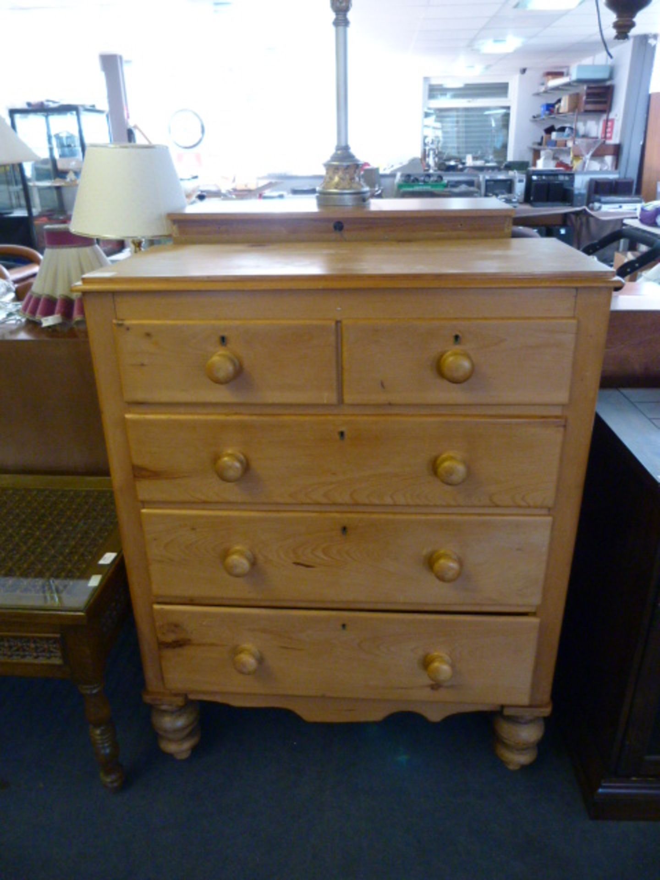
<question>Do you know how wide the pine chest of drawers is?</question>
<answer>Approx. 0.92 meters.</answer>
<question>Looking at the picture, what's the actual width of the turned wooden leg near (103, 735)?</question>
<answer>Approx. 0.05 meters.</answer>
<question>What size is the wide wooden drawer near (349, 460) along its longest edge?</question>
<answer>Approx. 0.81 meters.</answer>
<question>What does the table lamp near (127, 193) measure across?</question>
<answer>Approx. 0.28 meters.</answer>
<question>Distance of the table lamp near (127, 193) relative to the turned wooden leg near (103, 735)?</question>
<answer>Approx. 1.28 meters.</answer>
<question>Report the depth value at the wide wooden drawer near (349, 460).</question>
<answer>Approx. 1.78 meters.</answer>
